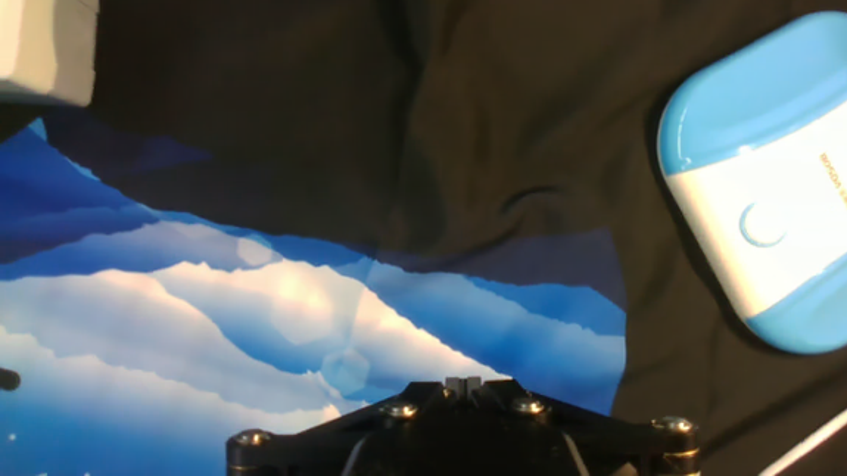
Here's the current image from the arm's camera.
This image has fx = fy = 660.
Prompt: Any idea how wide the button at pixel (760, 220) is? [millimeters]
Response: 22 millimeters

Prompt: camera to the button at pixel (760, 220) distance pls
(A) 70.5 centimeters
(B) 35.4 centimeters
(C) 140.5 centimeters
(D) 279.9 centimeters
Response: B

